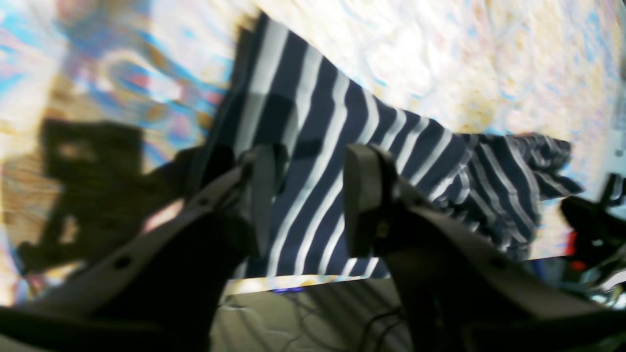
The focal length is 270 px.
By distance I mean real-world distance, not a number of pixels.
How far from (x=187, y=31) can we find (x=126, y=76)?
0.045m

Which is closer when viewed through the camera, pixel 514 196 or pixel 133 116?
pixel 133 116

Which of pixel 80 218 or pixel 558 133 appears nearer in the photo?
pixel 80 218

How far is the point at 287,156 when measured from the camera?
0.217 m

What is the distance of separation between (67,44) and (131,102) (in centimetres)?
3.9

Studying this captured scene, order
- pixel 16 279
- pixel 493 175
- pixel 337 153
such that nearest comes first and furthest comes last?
pixel 16 279
pixel 337 153
pixel 493 175

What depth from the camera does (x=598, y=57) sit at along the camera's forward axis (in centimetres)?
47.7

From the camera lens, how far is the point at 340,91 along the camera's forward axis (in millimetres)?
225

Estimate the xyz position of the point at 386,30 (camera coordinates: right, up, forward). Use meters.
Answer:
(0.060, 0.132, 0.234)

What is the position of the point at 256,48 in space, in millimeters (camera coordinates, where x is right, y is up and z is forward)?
(-43, 91, 185)

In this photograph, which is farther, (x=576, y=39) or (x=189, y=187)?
(x=576, y=39)

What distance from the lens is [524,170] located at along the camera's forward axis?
1.169 ft

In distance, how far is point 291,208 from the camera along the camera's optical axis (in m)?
0.230

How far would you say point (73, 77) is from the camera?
0.466ft

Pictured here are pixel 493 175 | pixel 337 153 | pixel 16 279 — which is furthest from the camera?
pixel 493 175

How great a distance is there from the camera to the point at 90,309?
49mm

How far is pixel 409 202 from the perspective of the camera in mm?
85

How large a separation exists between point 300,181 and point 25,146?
0.551 feet

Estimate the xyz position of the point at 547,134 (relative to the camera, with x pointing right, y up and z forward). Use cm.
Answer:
(37.2, 7.2, 42.7)

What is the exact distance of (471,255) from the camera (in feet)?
0.206

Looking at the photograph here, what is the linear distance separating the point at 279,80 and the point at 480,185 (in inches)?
11.39

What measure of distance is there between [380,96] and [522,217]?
0.923ft

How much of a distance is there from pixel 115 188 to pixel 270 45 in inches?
5.47
